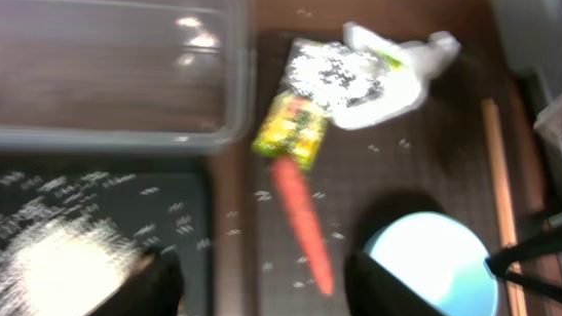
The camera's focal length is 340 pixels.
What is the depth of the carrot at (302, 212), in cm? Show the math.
Physical size ~ 13.0 cm
Endpoints: (279, 157), (333, 287)
Size in pixels = sqrt((333 - 279)**2 + (287 - 157)**2) = 141 px
Distance = focal length * physical size / size in pixels = 340 * 13.0 / 141 = 31.3 cm
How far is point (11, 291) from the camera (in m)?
0.282
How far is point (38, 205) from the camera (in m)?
0.299
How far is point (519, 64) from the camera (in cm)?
38.1
